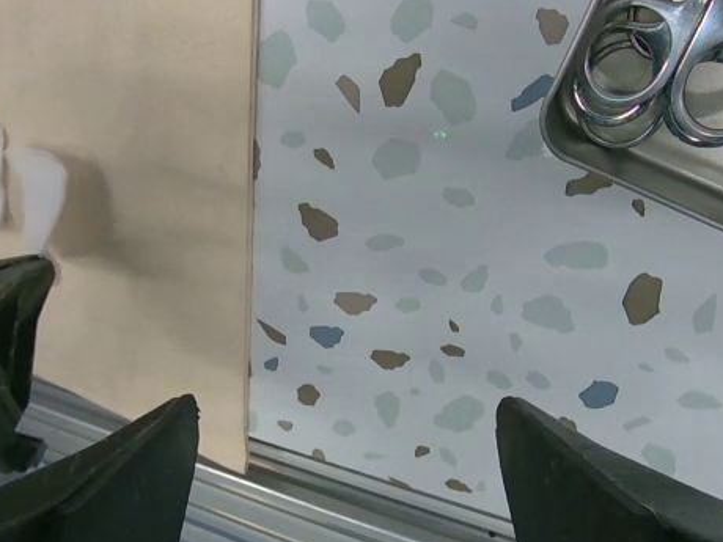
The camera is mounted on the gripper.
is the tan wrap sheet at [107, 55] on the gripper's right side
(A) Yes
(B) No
(B)
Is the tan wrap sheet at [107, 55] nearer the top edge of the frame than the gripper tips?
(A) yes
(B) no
(A)
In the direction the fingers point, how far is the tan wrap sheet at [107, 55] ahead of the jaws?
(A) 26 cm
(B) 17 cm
(B)
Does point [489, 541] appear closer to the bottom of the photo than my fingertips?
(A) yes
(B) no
(A)
